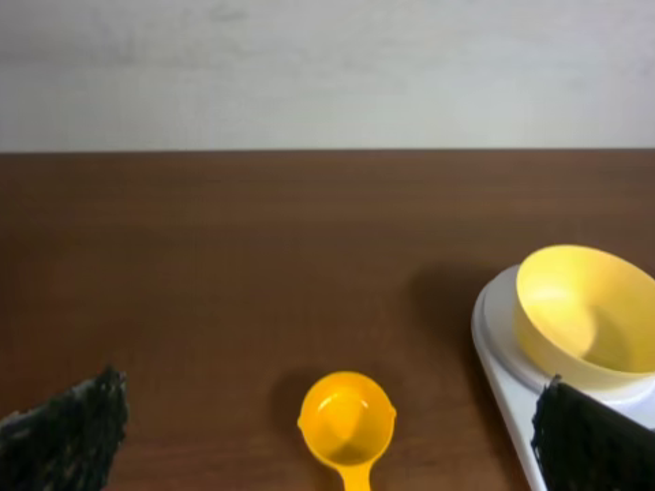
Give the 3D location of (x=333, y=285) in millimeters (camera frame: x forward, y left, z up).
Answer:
(434, -6, -39)

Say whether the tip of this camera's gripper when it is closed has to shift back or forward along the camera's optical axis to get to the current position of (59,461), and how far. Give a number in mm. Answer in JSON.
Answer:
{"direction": "back", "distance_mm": 20}

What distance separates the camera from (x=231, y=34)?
499 millimetres

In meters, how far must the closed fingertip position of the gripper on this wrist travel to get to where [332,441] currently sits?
0.248

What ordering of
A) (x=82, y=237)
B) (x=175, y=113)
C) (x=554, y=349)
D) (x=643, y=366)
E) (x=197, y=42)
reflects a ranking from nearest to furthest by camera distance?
(x=554, y=349) < (x=643, y=366) < (x=82, y=237) < (x=197, y=42) < (x=175, y=113)

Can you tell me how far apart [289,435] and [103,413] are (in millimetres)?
262

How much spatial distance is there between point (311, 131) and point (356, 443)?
40.4 cm

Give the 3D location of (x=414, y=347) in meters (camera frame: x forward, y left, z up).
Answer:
(0.386, -0.076, -0.089)

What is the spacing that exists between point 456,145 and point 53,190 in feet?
1.700

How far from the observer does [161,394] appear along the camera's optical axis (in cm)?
34.5

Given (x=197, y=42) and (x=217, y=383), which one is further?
(x=197, y=42)

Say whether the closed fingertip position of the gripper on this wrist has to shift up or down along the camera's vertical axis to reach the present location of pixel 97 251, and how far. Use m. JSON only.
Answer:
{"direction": "up", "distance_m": 0.028}

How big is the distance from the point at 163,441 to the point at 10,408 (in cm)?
12.1

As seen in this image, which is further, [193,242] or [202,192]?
[202,192]

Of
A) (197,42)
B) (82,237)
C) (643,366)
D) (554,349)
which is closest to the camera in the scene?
(554,349)

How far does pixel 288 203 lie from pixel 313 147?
0.124 meters

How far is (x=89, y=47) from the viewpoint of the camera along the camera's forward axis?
1.624 feet

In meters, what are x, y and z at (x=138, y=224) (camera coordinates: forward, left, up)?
(0.486, 0.205, 0.023)

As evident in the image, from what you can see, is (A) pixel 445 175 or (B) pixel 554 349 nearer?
(B) pixel 554 349

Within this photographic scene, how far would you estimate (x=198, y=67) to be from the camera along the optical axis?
52.1cm

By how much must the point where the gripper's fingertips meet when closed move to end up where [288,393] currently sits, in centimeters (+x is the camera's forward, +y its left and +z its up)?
(25.5, 3.2, -8.3)

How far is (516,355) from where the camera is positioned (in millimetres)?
339

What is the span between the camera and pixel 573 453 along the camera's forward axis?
0.275ft

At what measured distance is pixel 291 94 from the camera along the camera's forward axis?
1.812 feet

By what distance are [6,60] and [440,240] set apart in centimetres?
52.3

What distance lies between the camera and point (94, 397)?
0.085m

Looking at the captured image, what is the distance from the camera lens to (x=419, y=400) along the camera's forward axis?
35.0cm
